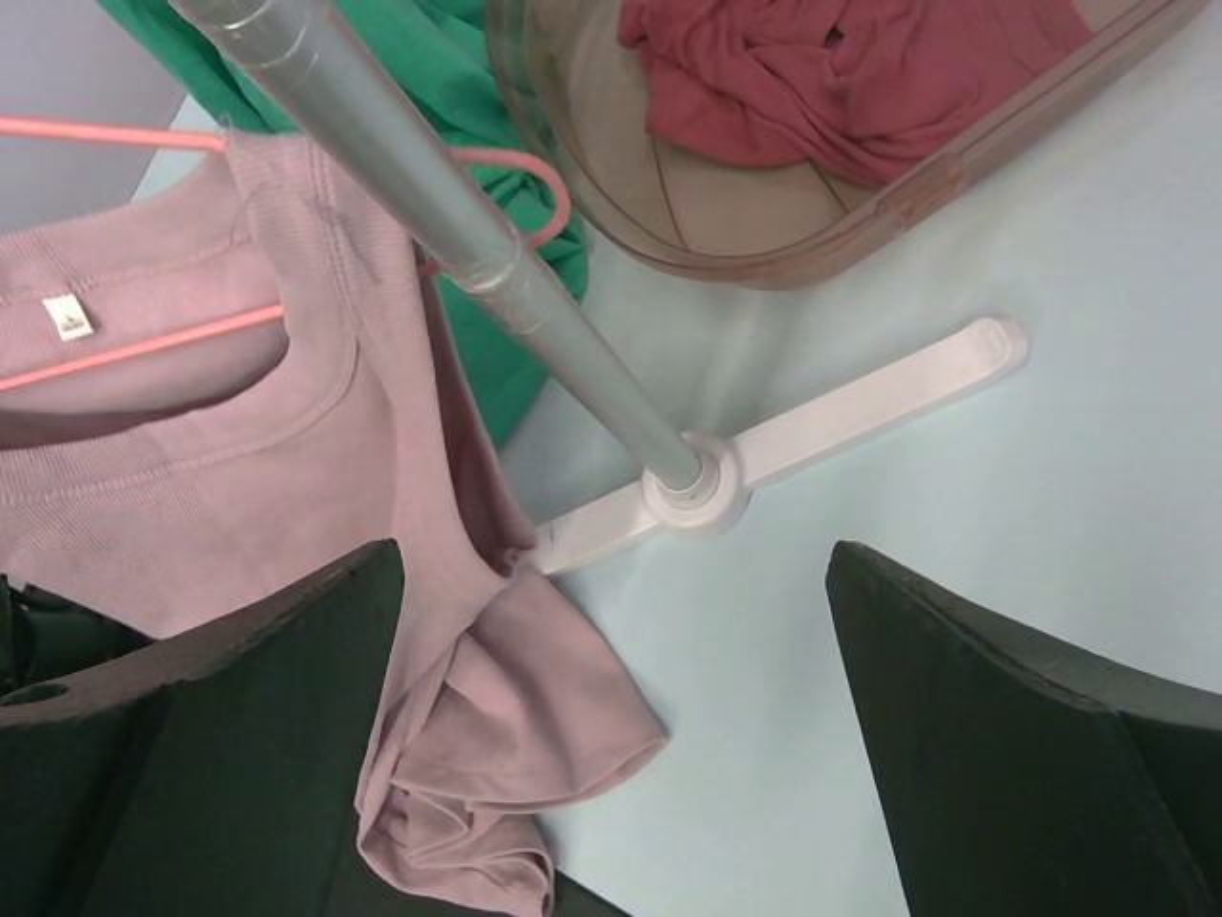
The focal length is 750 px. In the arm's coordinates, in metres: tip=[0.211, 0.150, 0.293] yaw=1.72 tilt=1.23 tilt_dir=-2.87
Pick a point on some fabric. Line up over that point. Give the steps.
Fabric: at (180, 482)
Spot straight below the gripper: (795, 649)
Error right in the picture ≈ -0.208 m
Error up in the picture ≈ 0.055 m
Picture right, in the arm's axes = (cos(yaw), sin(yaw)) = (cos(1.72), sin(1.72)) = (-0.149, 0.989)
Picture up, in the arm's axes = (-sin(yaw), cos(yaw)) = (-0.989, -0.149)
Move = error right · picture right + error up · picture up = -0.208 · (-0.149, 0.989) + 0.055 · (-0.989, -0.149) = (-0.023, -0.214) m
Target = tip + move = (0.211, 0.150) + (-0.023, -0.214) = (0.188, -0.064) m
Distance to move = √((-0.023)² + (-0.214)²) = 0.215 m
Lined up before moving (within 0.02 m)? 0.215 ≥ 0.02, so no
